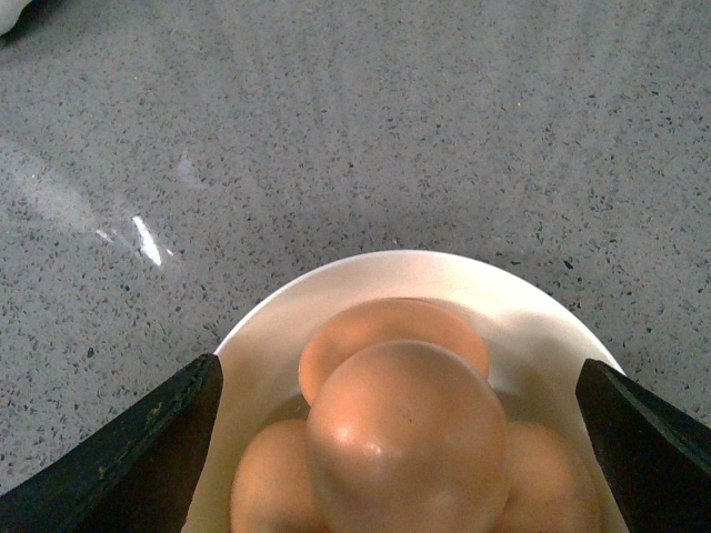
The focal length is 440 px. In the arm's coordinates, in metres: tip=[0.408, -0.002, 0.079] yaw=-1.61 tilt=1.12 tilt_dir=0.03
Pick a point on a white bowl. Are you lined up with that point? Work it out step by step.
White bowl: at (539, 344)
Spot straight below the gripper: (390, 371)
Gap right in the picture: about 0.042 m
Gap up in the picture: about 0.018 m
Picture right, in the arm's axes = (cos(yaw), sin(yaw)) = (cos(-1.61), sin(-1.61)) = (-0.039, -0.999)
Picture up, in the arm's axes = (-sin(yaw), cos(yaw)) = (0.999, -0.039)
Move = gap right * picture right + gap up * picture up = 0.042 * (-0.039, -0.999) + 0.018 * (0.999, -0.039) = (0.016, -0.043) m
New position = tip + move = (0.408, -0.002) + (0.016, -0.043) = (0.424, -0.045) m
Distance to move = sqrt(0.016^2 + (-0.043)^2) = 0.046 m
Lined up (within 0.02 m)? 0.046 >= 0.02, so no
